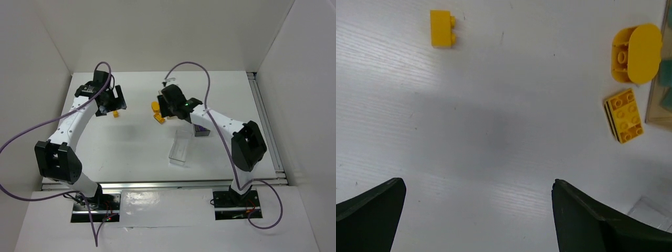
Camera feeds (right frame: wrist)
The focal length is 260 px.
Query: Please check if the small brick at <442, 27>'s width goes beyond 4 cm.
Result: no
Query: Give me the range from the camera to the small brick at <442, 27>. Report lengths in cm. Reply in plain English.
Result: It's about 24.7 cm away.
